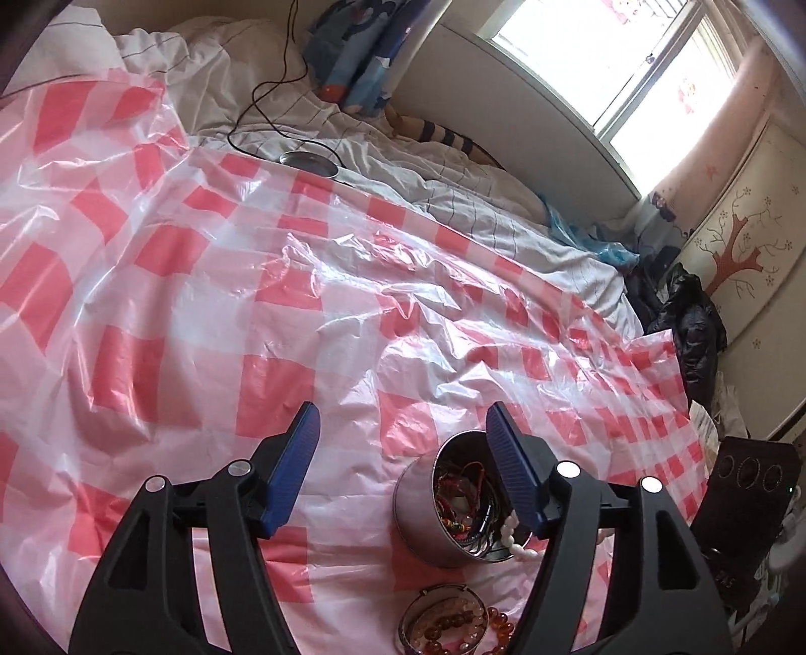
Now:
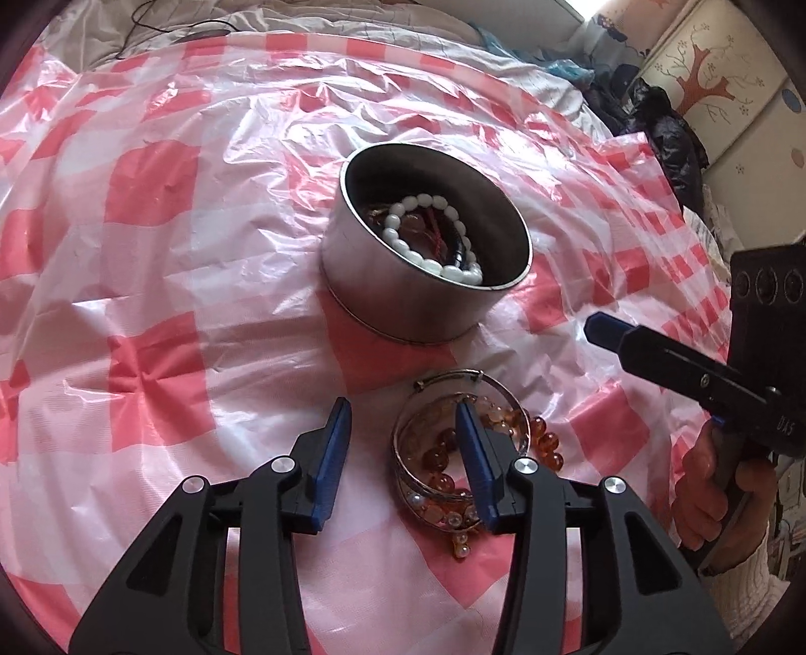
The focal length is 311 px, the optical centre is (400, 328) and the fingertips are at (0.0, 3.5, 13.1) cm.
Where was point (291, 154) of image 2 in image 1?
[383, 393]
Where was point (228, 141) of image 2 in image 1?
[340, 377]
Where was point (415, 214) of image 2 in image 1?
[464, 478]
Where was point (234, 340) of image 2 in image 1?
[331, 553]
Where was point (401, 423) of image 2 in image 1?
[411, 613]
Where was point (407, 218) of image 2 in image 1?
[458, 482]
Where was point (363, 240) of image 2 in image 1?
[426, 508]
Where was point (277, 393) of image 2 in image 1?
[352, 587]
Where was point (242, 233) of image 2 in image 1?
[344, 475]
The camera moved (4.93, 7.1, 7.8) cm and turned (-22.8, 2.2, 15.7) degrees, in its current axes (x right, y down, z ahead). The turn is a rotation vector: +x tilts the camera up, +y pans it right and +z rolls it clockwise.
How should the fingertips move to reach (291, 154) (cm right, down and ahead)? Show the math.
Match in image 1: (383, 393)
Lens distortion: too large to triangulate
Depth ≈ 17.0 cm
Right of the camera ≈ -7.1 cm
Down from the camera ≈ -11.2 cm
From the fingertips = (right, down, depth) - fingertips = (-7.1, -11.2, 17.0) - (0.0, 3.5, 13.1) = (-7.1, -14.7, 3.9) cm
Between the fingers? no
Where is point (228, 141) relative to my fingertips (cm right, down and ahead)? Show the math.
Match in image 1: (340, 377)
Lens distortion: too large to triangulate
Depth ≈ 14.2 cm
Right of the camera ≈ -10.4 cm
Down from the camera ≈ -11.3 cm
From the fingertips = (right, down, depth) - fingertips = (-10.4, -11.3, 14.2) - (0.0, 3.5, 13.1) = (-10.4, -14.8, 1.1) cm
Between the fingers? no
